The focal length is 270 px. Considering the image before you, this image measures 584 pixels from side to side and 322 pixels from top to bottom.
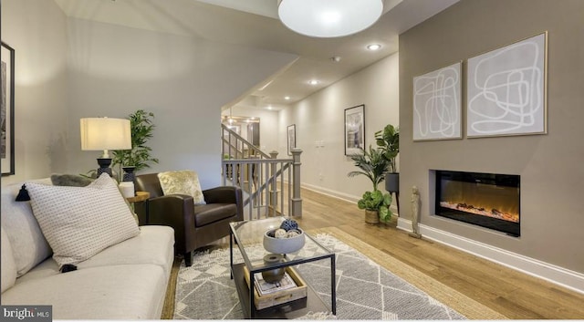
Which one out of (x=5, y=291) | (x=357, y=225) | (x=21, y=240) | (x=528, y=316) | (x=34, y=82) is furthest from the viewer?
(x=357, y=225)

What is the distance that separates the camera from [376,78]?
4270 millimetres

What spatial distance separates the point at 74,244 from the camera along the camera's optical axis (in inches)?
50.8

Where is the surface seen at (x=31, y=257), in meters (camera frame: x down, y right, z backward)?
(0.44, -1.19, -1.25)

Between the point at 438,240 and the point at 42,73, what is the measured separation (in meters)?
4.00

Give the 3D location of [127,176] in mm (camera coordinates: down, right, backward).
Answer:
(140, -1484, -2445)

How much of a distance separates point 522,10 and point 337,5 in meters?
1.52

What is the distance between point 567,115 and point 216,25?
3.25 m

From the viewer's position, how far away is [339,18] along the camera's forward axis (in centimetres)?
190

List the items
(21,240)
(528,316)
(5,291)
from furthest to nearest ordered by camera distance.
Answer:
(528,316)
(21,240)
(5,291)

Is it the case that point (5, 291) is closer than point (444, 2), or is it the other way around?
point (5, 291)

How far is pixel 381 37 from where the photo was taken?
331 cm

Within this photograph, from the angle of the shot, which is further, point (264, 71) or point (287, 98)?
point (287, 98)

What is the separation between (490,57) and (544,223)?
4.55 feet

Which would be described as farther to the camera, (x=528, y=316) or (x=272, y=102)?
(x=272, y=102)

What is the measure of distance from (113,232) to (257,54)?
2980mm

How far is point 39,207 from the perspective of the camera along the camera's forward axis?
1.27 metres

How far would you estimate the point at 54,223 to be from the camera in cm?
127

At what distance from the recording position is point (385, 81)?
13.4 ft

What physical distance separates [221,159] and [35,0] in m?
2.19

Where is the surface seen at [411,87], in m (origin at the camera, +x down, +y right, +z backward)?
(-0.84, 1.36, -3.08)

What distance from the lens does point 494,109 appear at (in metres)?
2.28

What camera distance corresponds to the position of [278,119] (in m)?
8.48
